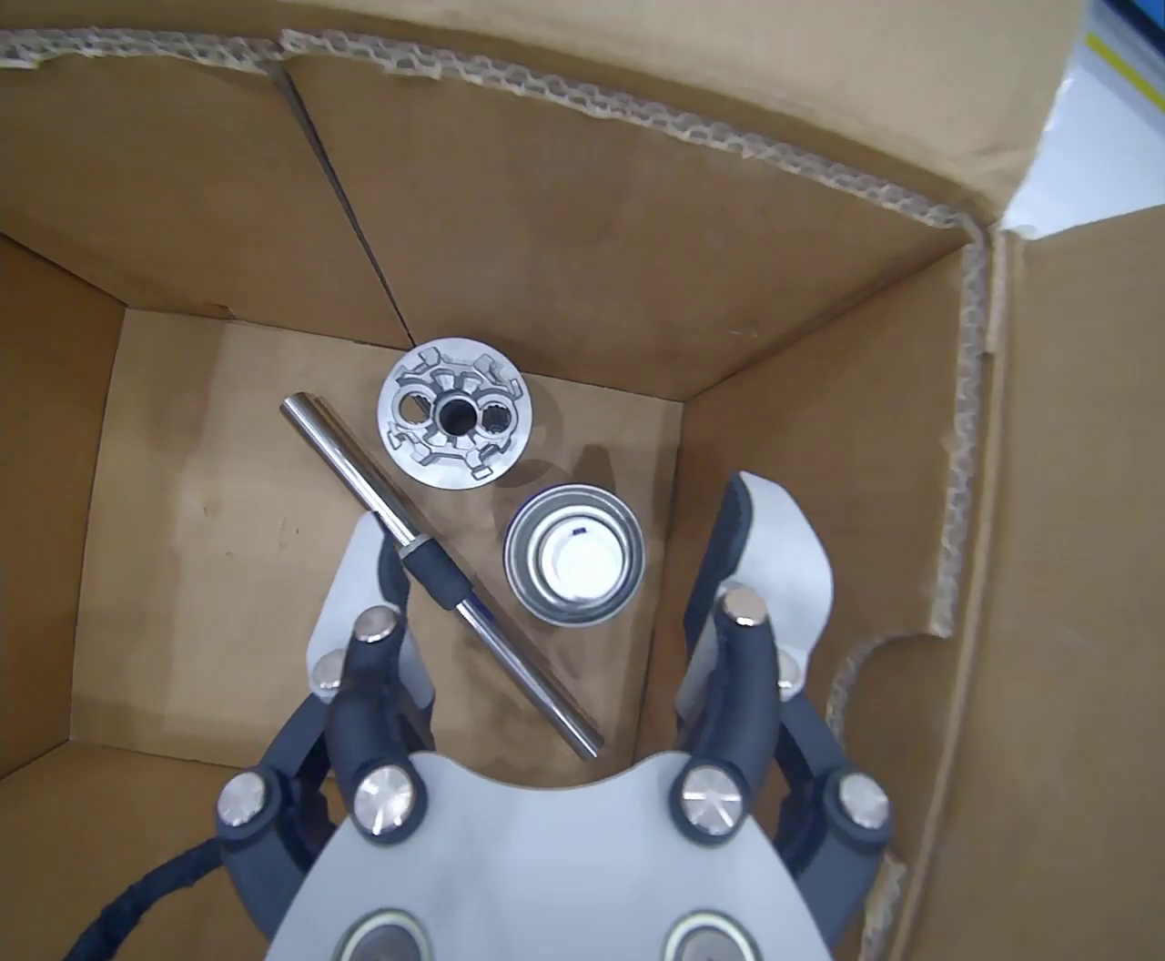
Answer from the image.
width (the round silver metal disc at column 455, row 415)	6 centimeters
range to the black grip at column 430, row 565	21 centimeters
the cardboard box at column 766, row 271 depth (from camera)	12 centimeters
